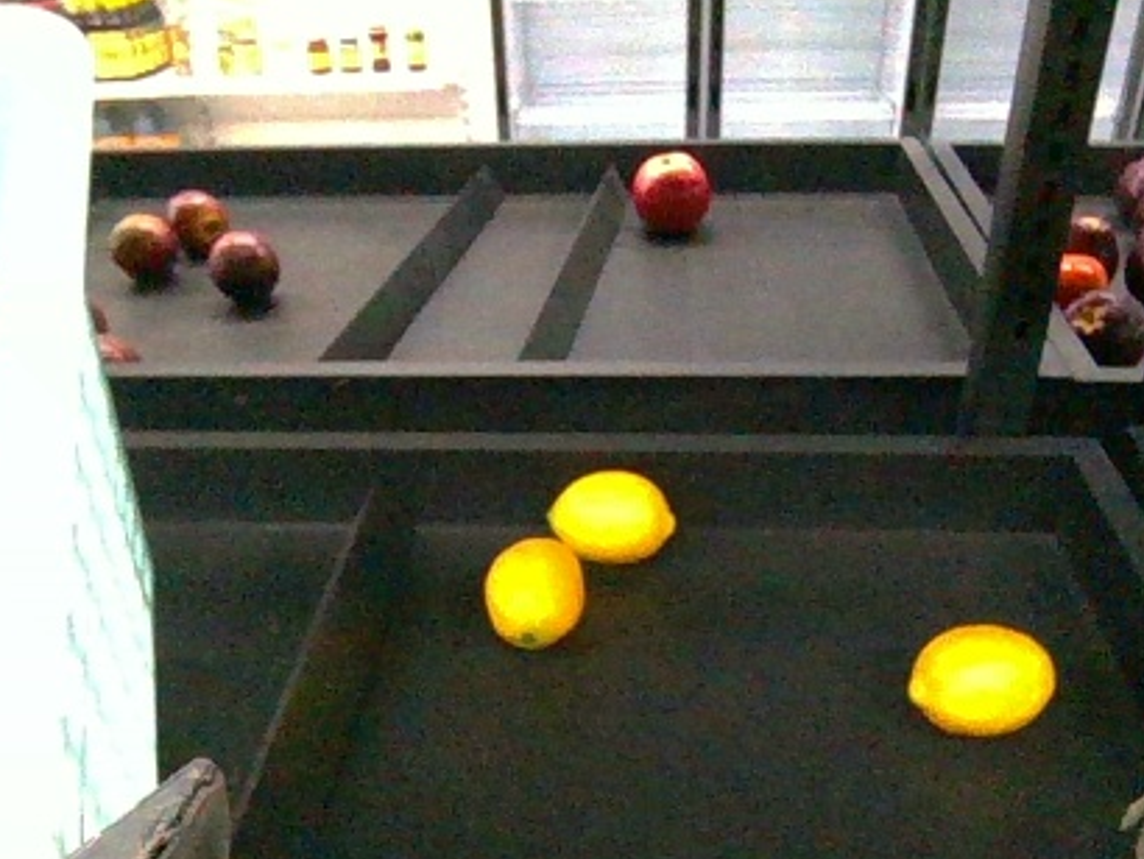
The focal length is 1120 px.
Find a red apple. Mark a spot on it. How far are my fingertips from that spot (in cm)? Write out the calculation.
Where the fingertips would meet: pixel (679, 809), depth ~ 10.0 cm
Red apple: pixel (671, 191), depth ~ 136.5 cm
Ahead = object depth - fingertip depth = 136.5 - 10.0 = 126.5 cm
Right of the fingertips ~ 8.9 cm
Down from the fingertips ~ -47.7 cm
Total distance = sqrt(ahead**2 + right**2 + down**2) = sqrt(126.5**2 + 8.9**2 + (-47.7)**2) = 135.5 cm
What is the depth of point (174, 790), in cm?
9.4
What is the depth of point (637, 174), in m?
1.534
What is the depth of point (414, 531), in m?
0.880
